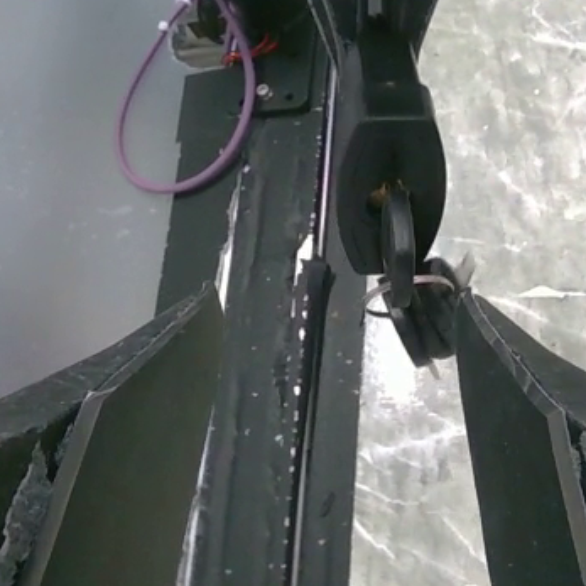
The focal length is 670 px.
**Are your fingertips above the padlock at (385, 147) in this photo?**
no

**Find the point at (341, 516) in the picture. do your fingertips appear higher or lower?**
higher

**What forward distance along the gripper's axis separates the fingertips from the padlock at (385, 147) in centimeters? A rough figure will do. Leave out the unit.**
4

